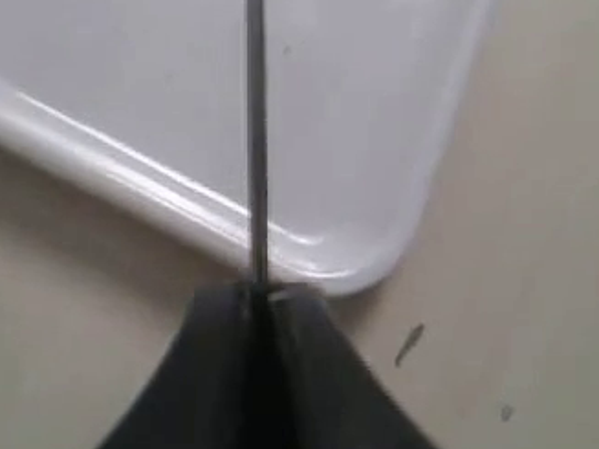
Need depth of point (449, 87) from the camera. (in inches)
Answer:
Depth: 10.9 in.
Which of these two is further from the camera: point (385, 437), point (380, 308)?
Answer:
The farther one is point (380, 308).
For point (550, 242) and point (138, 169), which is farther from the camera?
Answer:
Farther: point (550, 242)
